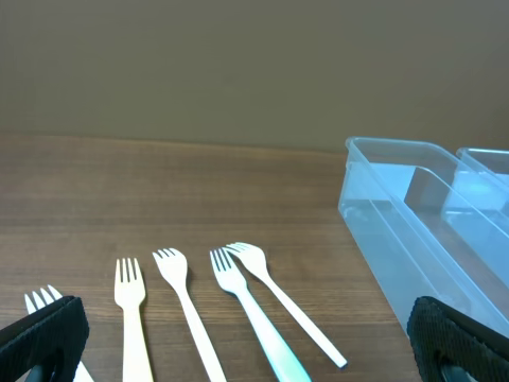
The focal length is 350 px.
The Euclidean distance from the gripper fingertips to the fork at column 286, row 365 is 8 inches.
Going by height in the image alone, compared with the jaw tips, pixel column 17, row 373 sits lower.
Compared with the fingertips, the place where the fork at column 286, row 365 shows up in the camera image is lower.
